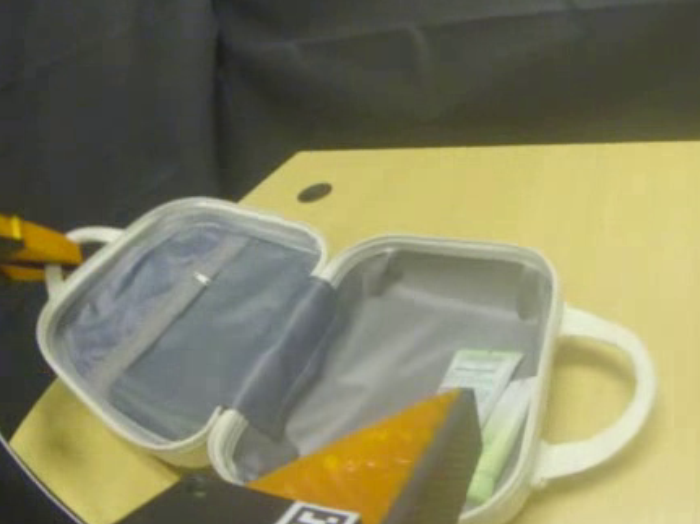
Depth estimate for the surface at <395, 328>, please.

476 millimeters

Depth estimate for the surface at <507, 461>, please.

295 millimeters

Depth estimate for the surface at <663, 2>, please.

575 millimeters

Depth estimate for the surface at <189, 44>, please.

999 millimeters

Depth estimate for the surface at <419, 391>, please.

405 millimeters

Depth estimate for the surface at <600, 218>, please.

539 millimeters

